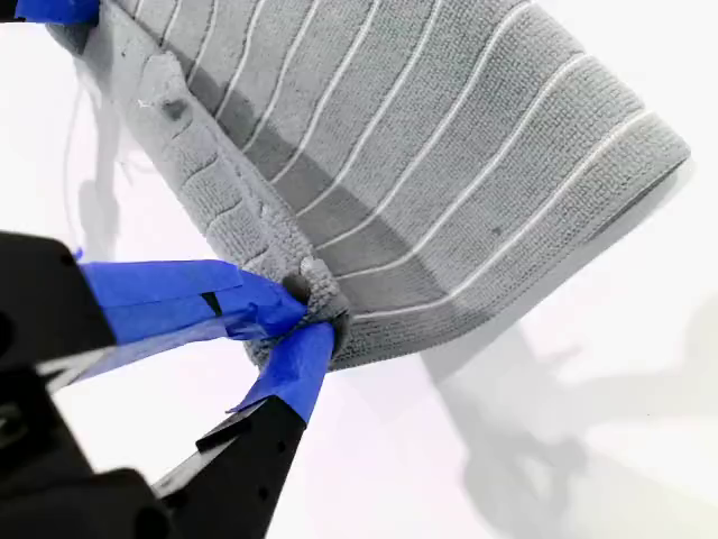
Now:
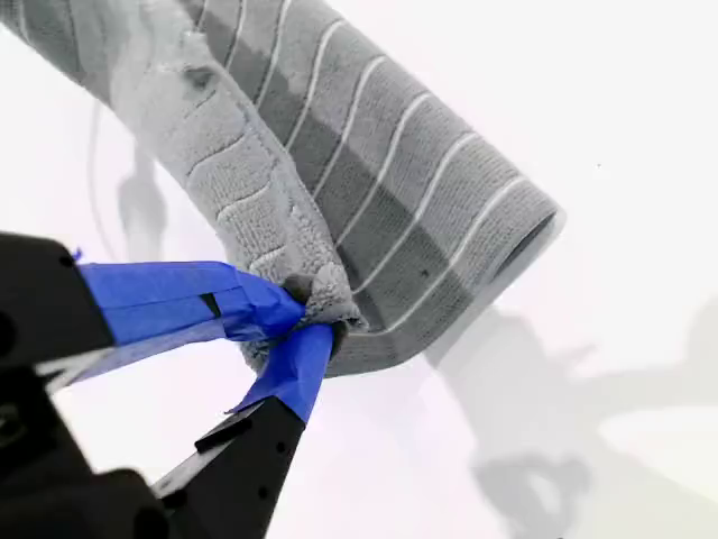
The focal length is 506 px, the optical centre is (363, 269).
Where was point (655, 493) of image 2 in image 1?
out of view
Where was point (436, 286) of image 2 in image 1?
[509, 248]
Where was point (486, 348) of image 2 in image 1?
[559, 323]
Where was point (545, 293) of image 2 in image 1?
[639, 263]
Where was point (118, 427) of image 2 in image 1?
[123, 385]
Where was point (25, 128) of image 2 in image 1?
[34, 53]
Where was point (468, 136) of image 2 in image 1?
[579, 57]
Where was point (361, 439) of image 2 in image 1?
[399, 417]
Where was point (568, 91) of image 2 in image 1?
[692, 20]
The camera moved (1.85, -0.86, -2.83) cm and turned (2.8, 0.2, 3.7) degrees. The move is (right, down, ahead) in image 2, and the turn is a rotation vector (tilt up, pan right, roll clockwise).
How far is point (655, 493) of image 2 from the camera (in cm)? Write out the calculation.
Same point in image 1: out of view, so can't triangulate
Depth by eye ≈ 18.1 cm
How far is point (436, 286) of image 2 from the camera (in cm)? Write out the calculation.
Same point in image 1: (509, 248)
Lens distortion: small
Without the rotation = (509, 248) rotated by (-2.8, -0.2, -3.7) degrees = (506, 263)
Shift in x = 506 − 436 = 70 px
Pixels from centre = 506 − 363 = 143 px
Depth = (focal length × move right − pixels from centre × move ahead) / shift = (506 × 1.85 − 143 × (-2.83)) / 70 = (936.1 − (-404.69)) / 70 = 1340.79 / 70 = 19.2 cm
